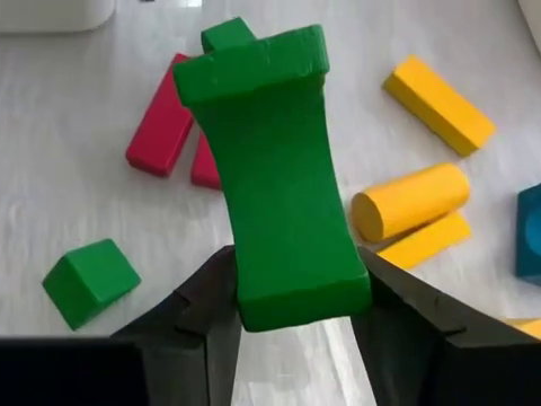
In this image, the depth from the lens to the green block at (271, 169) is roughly 8 centimetres.
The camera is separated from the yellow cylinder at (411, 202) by 21 centimetres.
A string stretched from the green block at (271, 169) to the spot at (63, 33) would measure 22 centimetres.
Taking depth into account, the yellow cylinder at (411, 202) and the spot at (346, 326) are 8 centimetres apart.
